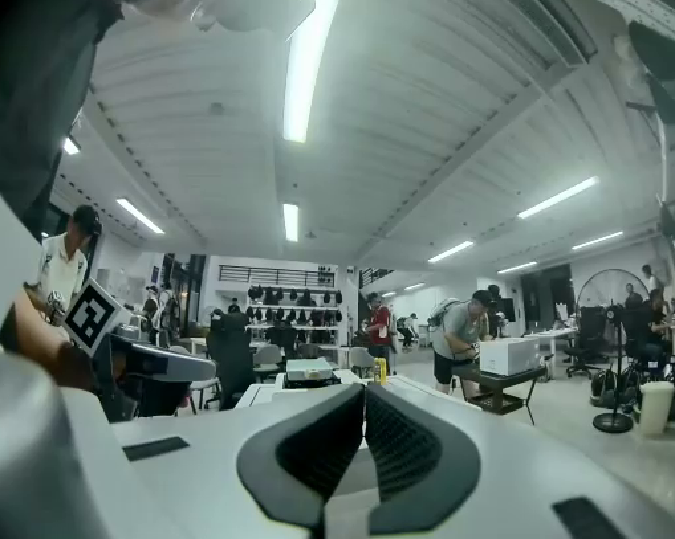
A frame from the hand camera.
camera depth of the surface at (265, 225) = 3.77 meters
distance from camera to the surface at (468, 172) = 2.09 meters
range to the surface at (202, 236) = 4.14 meters
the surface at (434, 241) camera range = 3.99 meters
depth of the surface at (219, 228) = 3.81 meters
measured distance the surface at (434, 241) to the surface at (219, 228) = 4.42 meters
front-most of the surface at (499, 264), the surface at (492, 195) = the surface at (492, 195)
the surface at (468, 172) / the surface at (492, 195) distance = 0.69 meters
